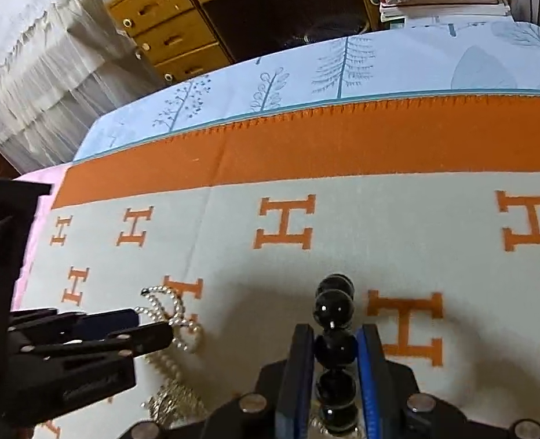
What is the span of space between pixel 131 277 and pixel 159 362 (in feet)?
0.302

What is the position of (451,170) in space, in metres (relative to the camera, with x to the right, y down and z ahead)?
(0.123, -0.035, 0.221)

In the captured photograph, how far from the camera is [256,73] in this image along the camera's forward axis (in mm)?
388

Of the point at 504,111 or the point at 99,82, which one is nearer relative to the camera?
the point at 504,111

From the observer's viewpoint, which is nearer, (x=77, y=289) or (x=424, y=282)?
(x=424, y=282)

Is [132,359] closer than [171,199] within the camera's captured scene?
Yes

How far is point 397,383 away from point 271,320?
0.154 m

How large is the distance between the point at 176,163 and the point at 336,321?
28.4cm

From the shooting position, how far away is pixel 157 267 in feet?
0.990

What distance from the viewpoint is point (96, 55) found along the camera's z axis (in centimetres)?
113.8

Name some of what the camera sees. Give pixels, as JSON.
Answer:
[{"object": "black bead bracelet", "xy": [335, 348]}, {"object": "pearl necklace", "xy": [171, 307]}]

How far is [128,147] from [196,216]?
20.2 cm

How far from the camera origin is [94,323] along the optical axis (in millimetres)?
223

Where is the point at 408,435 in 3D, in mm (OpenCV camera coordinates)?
(28, 47, 62)

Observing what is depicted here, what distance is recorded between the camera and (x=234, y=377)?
0.220 m

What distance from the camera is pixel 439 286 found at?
0.619ft

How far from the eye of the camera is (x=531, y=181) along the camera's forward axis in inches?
7.42

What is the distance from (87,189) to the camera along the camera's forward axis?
441mm
